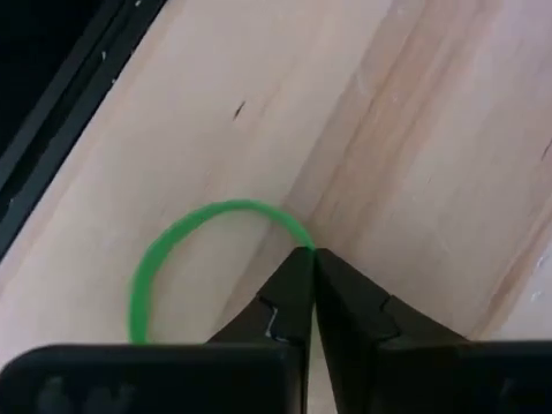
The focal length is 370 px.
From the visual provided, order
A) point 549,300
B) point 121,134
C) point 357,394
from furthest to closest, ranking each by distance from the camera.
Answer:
1. point 121,134
2. point 549,300
3. point 357,394

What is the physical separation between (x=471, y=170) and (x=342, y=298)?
0.057 meters

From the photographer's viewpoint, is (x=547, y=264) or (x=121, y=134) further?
(x=121, y=134)

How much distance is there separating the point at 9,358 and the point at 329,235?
103 mm

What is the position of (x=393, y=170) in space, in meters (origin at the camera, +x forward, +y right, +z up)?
(0.106, 0.033, 0.010)

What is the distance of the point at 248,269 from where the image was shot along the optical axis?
108 mm

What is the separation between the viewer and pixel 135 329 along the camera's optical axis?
0.362 ft

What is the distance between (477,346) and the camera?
0.037 metres

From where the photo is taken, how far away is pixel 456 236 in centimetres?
10.2

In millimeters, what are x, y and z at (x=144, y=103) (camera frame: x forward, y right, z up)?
(118, -41, 32)

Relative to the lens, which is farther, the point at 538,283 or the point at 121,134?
the point at 121,134

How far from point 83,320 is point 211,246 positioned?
0.147ft

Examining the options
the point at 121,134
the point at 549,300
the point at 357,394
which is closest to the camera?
the point at 357,394

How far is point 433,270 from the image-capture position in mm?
101

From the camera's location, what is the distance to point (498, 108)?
0.104 m

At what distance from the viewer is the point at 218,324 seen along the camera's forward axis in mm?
108

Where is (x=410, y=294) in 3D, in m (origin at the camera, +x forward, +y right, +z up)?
(0.102, 0.037, -0.024)

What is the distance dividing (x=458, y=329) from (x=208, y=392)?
0.282ft

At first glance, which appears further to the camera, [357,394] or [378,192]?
[378,192]

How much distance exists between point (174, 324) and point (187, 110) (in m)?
0.064

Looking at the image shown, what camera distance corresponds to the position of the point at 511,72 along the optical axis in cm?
10.4

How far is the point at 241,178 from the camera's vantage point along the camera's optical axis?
111mm
